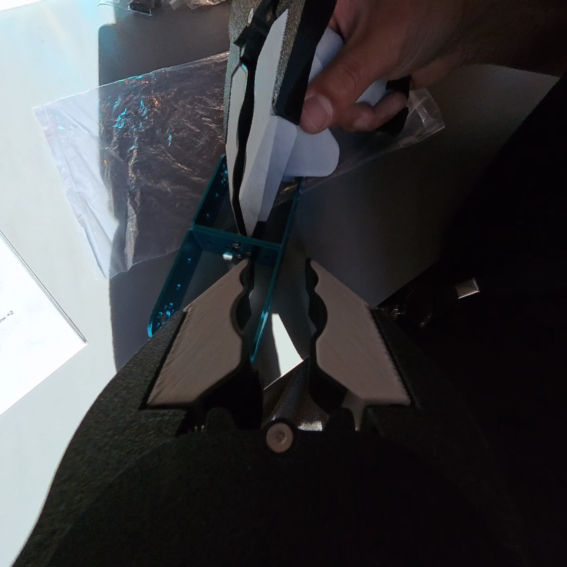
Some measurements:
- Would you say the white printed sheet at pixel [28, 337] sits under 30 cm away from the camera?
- Yes.
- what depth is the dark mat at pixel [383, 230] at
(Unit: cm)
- It's 17.2 cm away.
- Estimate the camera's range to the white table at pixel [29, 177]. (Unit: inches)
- Somewhere near 6.8 in.
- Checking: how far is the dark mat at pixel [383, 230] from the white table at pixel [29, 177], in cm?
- Best guess: 25.8 cm.
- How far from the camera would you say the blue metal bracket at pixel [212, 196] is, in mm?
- Estimated at 153 mm.
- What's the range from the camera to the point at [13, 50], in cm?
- Maybe 21.5 cm.
